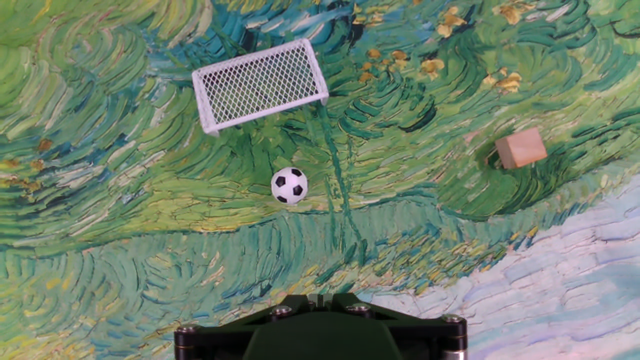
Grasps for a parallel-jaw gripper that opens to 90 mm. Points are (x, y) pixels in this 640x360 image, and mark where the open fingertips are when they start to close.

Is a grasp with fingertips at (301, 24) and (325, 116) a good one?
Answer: No

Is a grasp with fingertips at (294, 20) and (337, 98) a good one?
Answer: No

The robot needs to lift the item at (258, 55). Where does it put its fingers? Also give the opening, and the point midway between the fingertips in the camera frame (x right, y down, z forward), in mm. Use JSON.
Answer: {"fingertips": [[249, 46], [276, 133]], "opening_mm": 89, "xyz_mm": [-60, -95, 445]}

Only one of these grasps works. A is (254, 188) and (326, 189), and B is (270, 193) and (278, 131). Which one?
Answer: A

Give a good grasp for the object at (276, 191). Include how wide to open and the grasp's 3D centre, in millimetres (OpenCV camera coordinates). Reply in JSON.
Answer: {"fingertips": [[285, 157], [296, 212]], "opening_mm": 55, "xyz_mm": [-32, -1, 440]}

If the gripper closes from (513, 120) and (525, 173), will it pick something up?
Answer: Yes

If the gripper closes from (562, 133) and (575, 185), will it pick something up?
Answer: No

